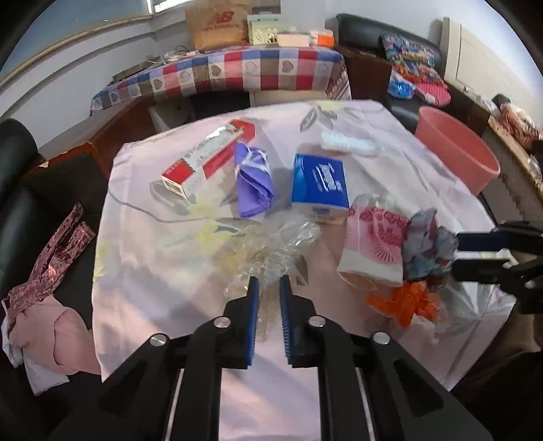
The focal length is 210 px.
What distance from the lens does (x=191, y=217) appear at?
207 mm

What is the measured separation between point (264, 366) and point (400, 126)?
1.386 feet

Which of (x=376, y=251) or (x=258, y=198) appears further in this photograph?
(x=258, y=198)

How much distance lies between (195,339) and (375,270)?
119mm

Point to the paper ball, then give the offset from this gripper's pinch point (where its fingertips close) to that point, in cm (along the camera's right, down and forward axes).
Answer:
(426, 244), offset (12.9, -2.3, 0.6)

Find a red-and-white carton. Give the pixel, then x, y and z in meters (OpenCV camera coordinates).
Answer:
[207,153], at (-0.074, -0.092, 0.229)

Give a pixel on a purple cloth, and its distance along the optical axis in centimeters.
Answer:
(253,180), 20.0 centimeters

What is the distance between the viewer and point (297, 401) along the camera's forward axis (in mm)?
110

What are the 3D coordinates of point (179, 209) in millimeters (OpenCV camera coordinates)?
(-99, -23, 213)

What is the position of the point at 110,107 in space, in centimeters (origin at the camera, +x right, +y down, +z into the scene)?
(-37.0, -28.6, 31.5)

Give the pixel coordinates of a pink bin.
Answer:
(455,153)

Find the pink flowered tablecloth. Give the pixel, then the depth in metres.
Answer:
[163,271], 0.173 metres

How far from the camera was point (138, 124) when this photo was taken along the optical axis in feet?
1.08

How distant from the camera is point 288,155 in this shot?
25.6 cm

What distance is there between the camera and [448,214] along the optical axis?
0.635ft

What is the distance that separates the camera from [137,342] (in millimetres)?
130

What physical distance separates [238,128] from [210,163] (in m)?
0.07

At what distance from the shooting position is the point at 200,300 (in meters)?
0.16

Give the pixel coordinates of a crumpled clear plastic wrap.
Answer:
(275, 244)

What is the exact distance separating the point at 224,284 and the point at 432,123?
0.56m

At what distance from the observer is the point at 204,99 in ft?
4.07

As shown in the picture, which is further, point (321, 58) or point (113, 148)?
point (321, 58)

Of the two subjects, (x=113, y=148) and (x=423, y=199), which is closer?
(x=423, y=199)
